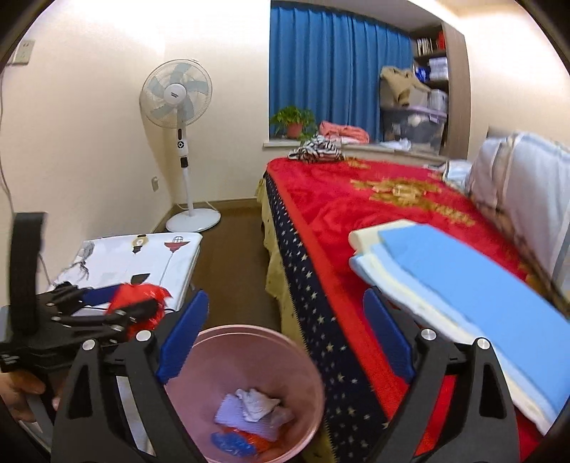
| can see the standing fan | Yes. |
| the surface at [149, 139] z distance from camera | 109.0 centimetres. |
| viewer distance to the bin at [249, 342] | 34.9 centimetres. |
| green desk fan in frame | No. |
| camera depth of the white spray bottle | Not in this picture. |
